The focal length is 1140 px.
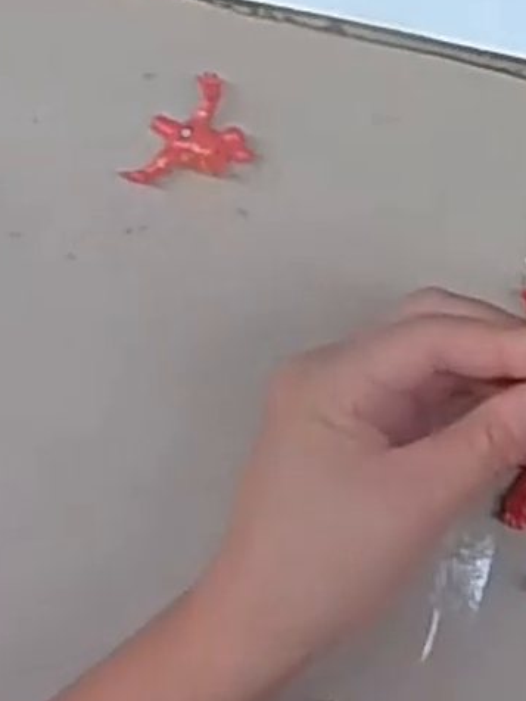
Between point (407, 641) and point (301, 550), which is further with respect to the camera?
point (407, 641)

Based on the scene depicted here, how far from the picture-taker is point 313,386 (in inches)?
12.68

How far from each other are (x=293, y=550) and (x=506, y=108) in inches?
7.61

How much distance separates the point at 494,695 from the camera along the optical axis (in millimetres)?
399

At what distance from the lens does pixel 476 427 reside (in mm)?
317

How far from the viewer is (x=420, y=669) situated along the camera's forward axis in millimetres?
401

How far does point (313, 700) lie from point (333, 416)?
12.9cm

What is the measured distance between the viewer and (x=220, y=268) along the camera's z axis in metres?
0.424

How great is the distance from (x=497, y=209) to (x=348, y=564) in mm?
163

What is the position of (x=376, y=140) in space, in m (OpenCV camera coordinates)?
(0.042, -0.079, 0.422)

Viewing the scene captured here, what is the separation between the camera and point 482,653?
1.313 ft

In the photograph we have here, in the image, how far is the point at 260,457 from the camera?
33.2cm

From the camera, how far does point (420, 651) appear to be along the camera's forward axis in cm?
40.0

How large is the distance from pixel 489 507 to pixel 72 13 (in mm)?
243

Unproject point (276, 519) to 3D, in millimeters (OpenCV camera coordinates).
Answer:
(4, 47, 324)

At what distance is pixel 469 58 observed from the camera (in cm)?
41.8

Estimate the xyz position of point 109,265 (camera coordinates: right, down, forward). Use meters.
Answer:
(-0.057, -0.032, 0.430)

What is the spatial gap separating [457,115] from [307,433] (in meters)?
0.159

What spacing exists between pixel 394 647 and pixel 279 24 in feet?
0.757

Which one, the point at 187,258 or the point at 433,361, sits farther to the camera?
the point at 187,258
